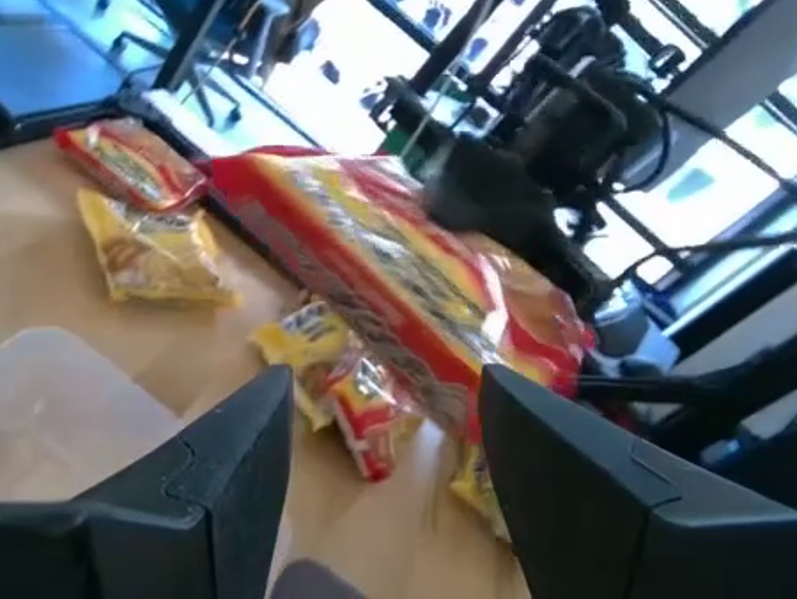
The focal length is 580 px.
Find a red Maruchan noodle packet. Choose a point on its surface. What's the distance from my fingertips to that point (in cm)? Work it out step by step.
Where the fingertips would meet: at (384, 386), depth ≈ 11.0 cm
Red Maruchan noodle packet: at (123, 155), depth ≈ 59.3 cm
Forward = object depth - fingertip depth = 59.3 - 11.0 = 48.3 cm
Right of the fingertips ≈ -22.6 cm
Down from the fingertips ≈ -15.5 cm
Distance = sqrt(forward^2 + right^2 + down^2) = sqrt(48.3^2 + (-22.6)^2 + (-15.5)^2) = 55.5 cm
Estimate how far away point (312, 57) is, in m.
3.195
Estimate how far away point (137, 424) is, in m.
0.348
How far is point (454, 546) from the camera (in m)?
0.538
